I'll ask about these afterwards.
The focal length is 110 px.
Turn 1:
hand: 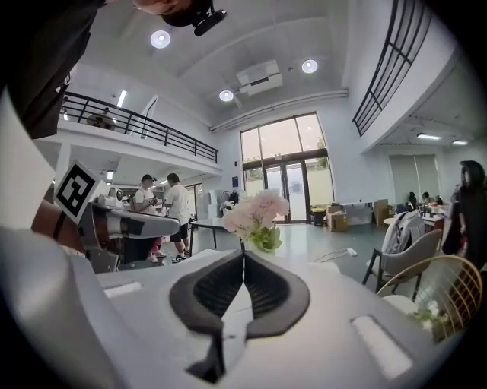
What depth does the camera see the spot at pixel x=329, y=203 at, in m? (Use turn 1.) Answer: 3.63
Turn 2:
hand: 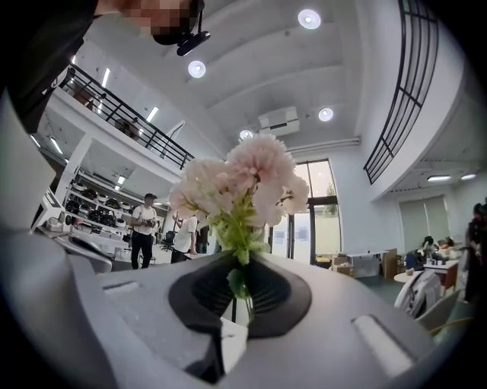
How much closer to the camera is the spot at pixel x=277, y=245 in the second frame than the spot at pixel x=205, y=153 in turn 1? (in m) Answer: 0.85
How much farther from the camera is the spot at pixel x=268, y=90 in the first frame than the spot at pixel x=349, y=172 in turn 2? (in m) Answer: 0.63
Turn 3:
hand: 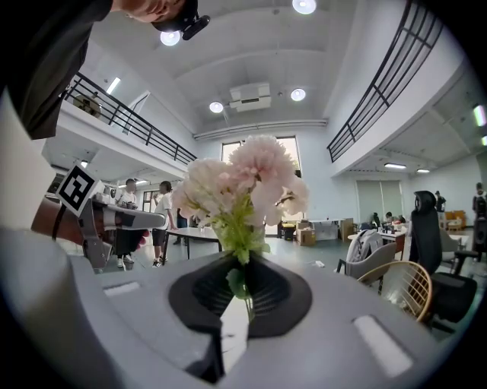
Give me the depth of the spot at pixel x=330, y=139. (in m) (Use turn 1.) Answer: 3.37
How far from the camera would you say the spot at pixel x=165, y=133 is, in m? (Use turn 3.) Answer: 3.70
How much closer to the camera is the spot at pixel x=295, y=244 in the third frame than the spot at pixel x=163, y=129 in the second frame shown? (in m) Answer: 1.14
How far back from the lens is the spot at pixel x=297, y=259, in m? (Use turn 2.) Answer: 3.60
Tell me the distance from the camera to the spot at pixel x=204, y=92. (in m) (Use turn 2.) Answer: 3.69
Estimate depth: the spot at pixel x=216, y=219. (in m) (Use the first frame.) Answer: 2.36
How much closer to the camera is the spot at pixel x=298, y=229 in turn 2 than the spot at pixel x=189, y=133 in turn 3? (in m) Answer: 1.01
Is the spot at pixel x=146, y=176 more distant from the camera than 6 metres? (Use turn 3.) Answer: Nope.
